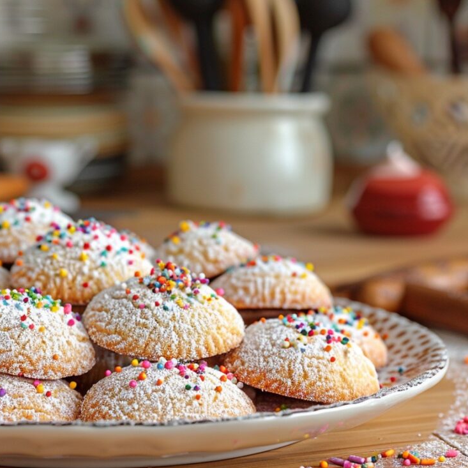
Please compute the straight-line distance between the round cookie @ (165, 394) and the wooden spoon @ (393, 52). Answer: About 55.8cm.
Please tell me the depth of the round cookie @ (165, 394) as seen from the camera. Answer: About 64.5cm.
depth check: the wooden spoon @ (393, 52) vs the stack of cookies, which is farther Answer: The wooden spoon.
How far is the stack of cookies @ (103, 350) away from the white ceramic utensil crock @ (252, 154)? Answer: About 40.0cm.
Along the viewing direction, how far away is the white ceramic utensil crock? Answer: About 105.3cm.
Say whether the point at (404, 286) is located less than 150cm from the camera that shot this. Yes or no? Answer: Yes.
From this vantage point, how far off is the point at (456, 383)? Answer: About 74.7cm.
